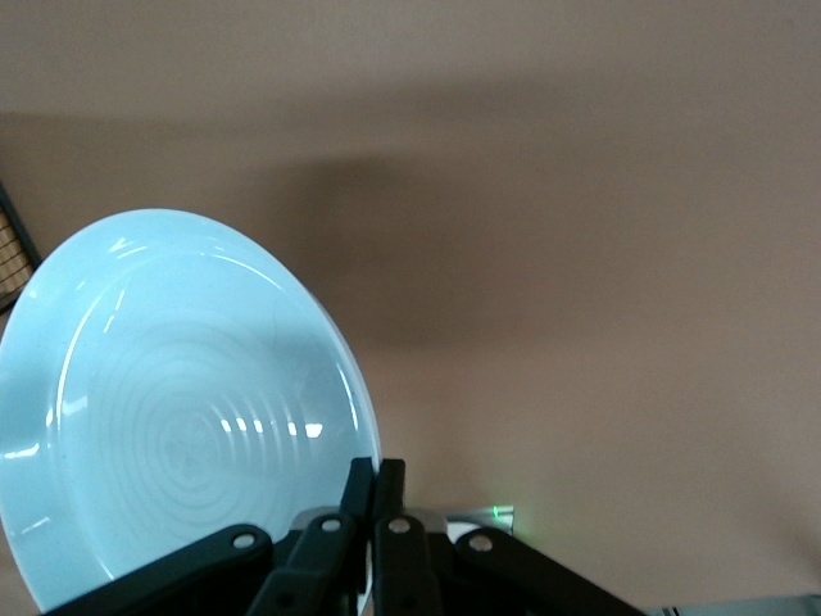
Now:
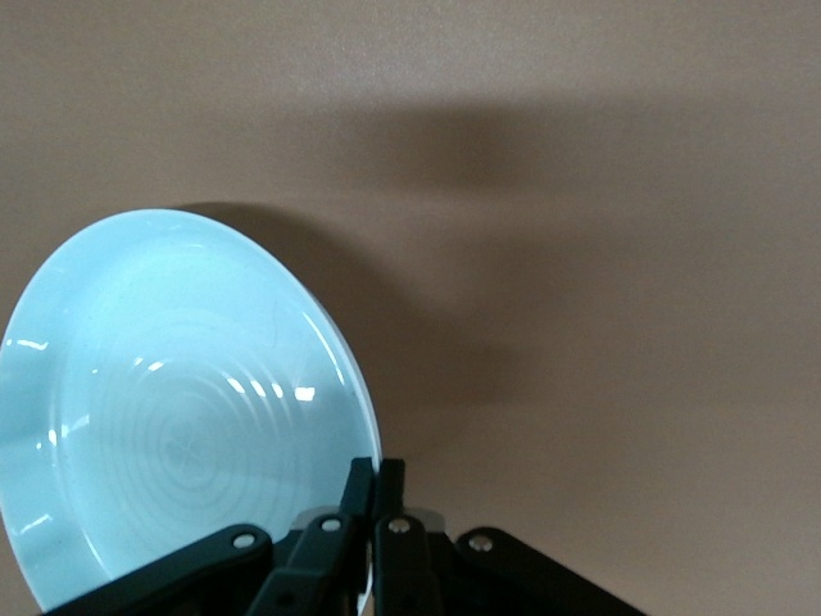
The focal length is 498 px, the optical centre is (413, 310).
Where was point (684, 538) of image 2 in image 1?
[664, 175]
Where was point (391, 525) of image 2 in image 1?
on the gripper
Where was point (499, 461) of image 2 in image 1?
[562, 128]
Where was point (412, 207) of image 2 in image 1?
out of view
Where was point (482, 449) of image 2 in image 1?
[553, 120]
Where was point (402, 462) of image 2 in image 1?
on the gripper
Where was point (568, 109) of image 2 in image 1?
out of view
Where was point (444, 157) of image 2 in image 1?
out of view
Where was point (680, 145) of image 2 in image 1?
out of view
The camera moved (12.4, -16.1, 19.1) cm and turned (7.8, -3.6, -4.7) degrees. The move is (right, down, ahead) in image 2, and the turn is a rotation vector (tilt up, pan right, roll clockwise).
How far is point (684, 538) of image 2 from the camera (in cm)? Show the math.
Same point in image 1: (664, 175)
Lens distortion: small
Without the rotation = (664, 175) rotated by (-7.8, 3.6, 4.7) degrees = (705, 264)
Disparity in y = 264 - 538 = -274 px
Pixels from centre = 264 - 310 = -46 px
Depth = (focal length * move down - pixels from centre * move ahead) / disparity = (498 * (-16.1) - (-46) * 19.1) / (-274) = (-8017.8 - (-878.6)) / (-274) = -7139.2 / (-274) = 26.1 cm
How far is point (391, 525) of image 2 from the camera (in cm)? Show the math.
Same point in image 1: it moves with the camera, so can't triangulate
Estimated depth: about 11.7 cm
